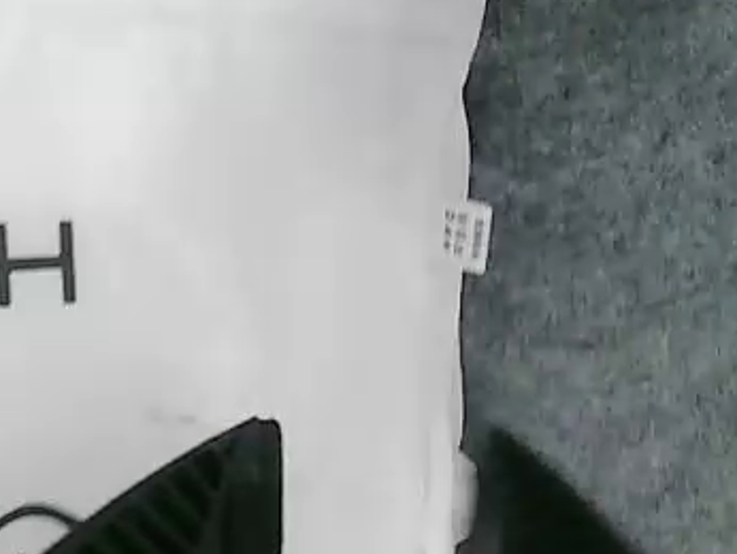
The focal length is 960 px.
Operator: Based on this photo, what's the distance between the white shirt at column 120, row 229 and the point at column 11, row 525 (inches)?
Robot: About 2.8 in, straight-line.
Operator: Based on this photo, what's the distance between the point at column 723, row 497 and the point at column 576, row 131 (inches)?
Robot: About 4.2 in, straight-line.
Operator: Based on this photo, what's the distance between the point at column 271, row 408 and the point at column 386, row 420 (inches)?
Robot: About 1.1 in, straight-line.
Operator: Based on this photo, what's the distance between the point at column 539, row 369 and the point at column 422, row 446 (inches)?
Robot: About 1.5 in, straight-line.
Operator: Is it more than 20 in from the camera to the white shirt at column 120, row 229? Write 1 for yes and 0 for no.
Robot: 0
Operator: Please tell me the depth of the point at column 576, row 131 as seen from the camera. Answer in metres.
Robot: 0.234 m, roughly.
